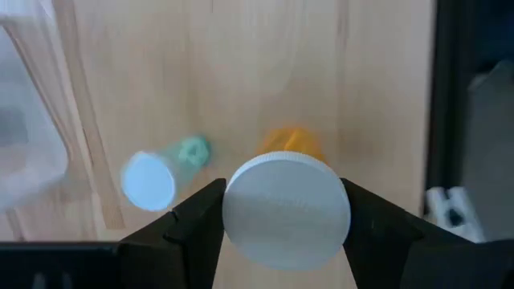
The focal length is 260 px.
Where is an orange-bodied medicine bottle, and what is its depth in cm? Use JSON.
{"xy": [287, 210], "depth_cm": 8.7}
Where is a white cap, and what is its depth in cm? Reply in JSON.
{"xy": [161, 172], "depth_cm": 11.4}
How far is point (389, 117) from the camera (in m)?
0.159
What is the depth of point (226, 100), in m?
0.168
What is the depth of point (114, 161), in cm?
18.8
